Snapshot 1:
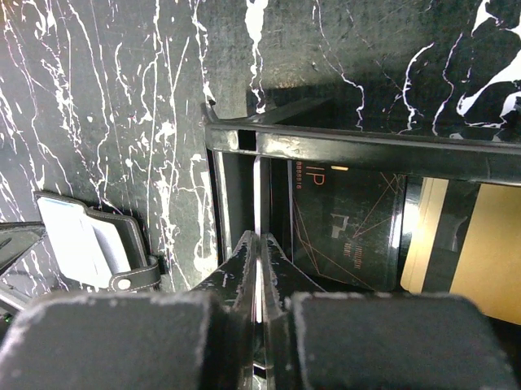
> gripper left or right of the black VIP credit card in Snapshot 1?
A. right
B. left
B
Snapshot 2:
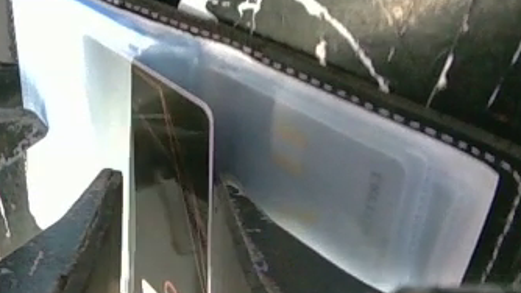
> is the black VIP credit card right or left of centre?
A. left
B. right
A
